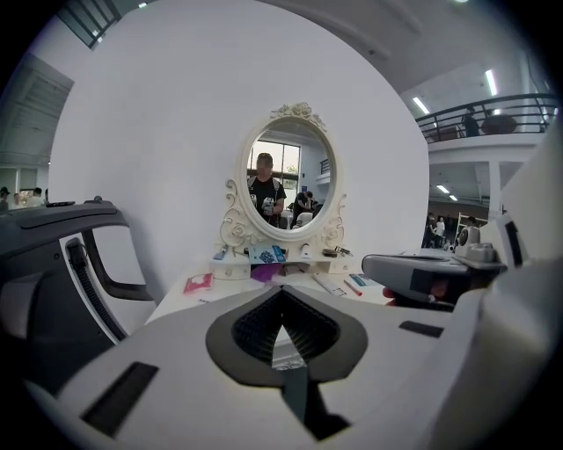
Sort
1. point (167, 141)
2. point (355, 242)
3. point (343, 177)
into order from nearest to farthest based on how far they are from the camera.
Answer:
point (167, 141), point (343, 177), point (355, 242)

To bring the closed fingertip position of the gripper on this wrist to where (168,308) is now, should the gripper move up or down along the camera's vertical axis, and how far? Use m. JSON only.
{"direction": "down", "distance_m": 0.201}

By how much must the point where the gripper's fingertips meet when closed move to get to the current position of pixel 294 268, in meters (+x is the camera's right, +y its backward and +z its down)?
(0.056, -0.502, 0.158)

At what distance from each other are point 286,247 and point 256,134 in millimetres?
559

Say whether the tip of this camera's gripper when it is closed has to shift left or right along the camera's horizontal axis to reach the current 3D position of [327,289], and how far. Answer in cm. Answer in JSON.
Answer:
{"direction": "right", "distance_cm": 17.9}

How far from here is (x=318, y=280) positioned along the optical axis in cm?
54.0

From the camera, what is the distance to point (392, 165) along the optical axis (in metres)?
0.760

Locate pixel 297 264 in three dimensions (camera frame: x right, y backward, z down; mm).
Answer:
(83, -626, 198)

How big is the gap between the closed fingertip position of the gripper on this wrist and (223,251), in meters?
0.499

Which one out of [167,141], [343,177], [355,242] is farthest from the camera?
[355,242]

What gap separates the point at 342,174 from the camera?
0.660 meters

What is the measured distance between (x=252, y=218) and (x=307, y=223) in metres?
0.287

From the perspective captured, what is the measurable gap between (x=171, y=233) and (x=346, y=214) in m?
0.912

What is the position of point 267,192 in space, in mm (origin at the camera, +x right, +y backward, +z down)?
(-61, -615, -148)

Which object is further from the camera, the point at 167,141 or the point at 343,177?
the point at 343,177

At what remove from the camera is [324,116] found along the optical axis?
1.910ft

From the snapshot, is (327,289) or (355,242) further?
(355,242)

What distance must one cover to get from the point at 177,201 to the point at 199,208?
0.369 feet

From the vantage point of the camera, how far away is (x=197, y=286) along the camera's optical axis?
0.392 metres

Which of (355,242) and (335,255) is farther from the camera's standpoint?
(355,242)

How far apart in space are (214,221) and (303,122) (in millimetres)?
658

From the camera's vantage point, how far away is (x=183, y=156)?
478 mm

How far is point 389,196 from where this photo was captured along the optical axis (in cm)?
78.6

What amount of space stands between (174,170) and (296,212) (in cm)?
61.3

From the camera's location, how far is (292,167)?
0.626 m

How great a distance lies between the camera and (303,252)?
610 mm

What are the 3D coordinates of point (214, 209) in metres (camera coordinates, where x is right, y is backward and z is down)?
(-0.297, -0.555, -0.066)
